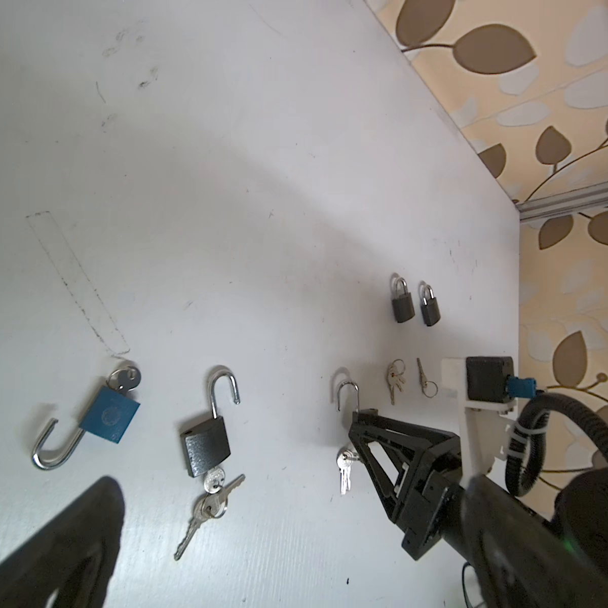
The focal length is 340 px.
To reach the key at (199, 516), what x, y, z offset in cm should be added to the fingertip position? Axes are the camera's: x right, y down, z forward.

(-6.7, 9.1, 14.7)

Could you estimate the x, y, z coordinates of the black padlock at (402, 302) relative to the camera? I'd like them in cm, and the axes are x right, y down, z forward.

(13.2, -0.1, 41.8)

